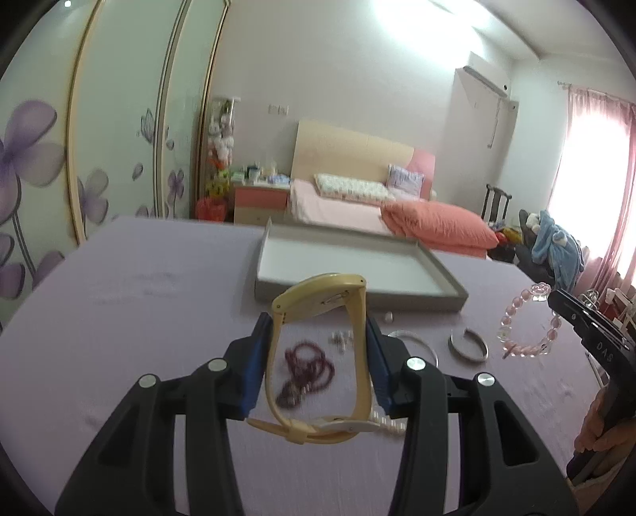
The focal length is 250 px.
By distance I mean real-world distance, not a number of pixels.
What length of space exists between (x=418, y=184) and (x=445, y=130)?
777mm

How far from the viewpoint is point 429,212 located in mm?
1320

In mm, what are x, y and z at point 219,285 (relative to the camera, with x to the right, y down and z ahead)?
(-133, 36, 313)

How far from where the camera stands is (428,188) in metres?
2.339

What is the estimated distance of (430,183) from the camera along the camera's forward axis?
2329 millimetres

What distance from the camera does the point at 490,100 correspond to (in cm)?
196.2

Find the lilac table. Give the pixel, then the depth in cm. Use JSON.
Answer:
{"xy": [139, 285], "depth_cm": 26.9}

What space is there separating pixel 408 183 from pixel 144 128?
87.46 inches

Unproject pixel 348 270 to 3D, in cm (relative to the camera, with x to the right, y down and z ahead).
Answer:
(5.3, 2.0, 40.8)

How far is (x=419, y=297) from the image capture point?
1.051 ft

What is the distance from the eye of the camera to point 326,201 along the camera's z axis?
1.798m

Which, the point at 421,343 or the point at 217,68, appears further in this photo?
the point at 217,68

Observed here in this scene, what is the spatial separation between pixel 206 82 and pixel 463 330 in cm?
239.0

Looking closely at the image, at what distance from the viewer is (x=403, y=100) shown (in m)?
1.957

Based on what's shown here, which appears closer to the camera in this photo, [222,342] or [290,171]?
[222,342]

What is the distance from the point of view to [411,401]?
0.061 meters

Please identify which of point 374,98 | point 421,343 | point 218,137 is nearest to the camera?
point 421,343

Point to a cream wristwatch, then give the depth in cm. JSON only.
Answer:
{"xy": [318, 302], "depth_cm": 11.0}

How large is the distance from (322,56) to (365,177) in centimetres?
127.7
